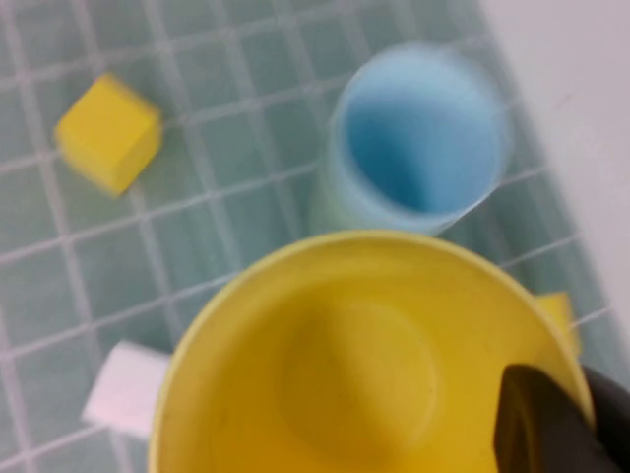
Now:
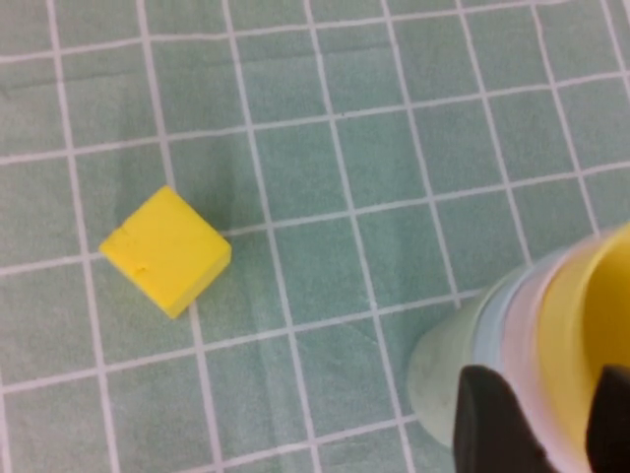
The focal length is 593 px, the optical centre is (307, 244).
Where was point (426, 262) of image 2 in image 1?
[311, 139]
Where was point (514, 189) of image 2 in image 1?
hidden
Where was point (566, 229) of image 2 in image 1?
hidden
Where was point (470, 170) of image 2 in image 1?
[336, 69]
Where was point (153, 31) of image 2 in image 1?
out of view
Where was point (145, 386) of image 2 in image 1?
[100, 247]
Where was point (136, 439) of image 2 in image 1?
[99, 286]
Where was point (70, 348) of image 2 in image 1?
[36, 225]
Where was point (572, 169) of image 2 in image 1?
hidden
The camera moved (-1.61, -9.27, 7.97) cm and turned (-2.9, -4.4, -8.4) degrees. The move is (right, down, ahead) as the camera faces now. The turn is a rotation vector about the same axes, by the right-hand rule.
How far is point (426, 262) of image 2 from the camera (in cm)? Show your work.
Match in image 1: (311, 139)
Lens distortion: small
With the camera's turn undone = (311, 139) rotated by (2.9, 4.4, 8.4) degrees = (375, 112)
Shift in y = 112 − 262 = -150 px
Pixels from centre = 112 − 244 = -132 px
Depth = (focal length × move down − pixels from centre × move ahead) ÷ shift = (593 × (-9.27) − (-132) × 7.97) ÷ (-150) = (-5497.11 − (-1052.04)) ÷ (-150) = -4445.07 ÷ (-150) = 29.6 cm
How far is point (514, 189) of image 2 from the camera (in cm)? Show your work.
Match in image 1: hidden, so can't triangulate
Estimated depth ≈ 31.3 cm
